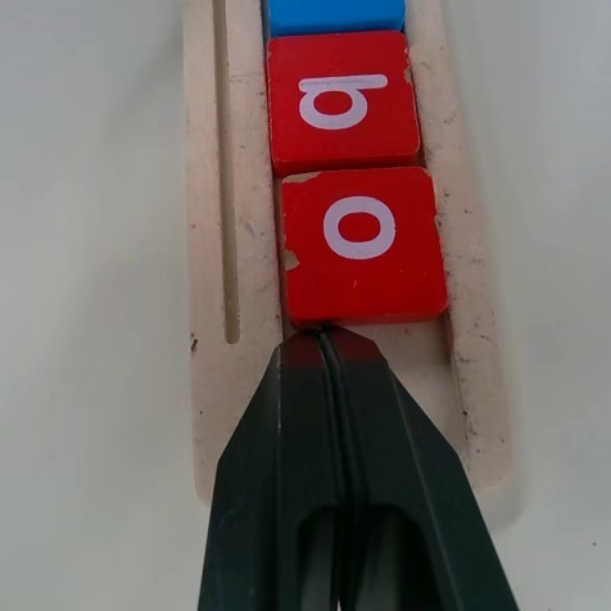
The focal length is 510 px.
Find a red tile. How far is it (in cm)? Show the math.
Location: (342, 96)
Edge pixels: (270, 107), (413, 94)
Size in pixels = sqrt((413 - 270)^2 + (107 - 94)^2) = 144 px
Real size ≈ 2.9 cm
Depth = focal length * real size / size in pixels = 510 * 2.9 / 144 = 10.3 cm
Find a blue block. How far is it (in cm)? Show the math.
Location: (295, 14)
Edge pixels: (270, 16), (403, 16)
Size in pixels = 403 - 270 = 133 px
Real size ≈ 2.9 cm
Depth = focal length * real size / size in pixels = 510 * 2.9 / 133 = 11.1 cm
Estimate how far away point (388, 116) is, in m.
0.100
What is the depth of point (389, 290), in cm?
9.5
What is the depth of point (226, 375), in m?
0.099
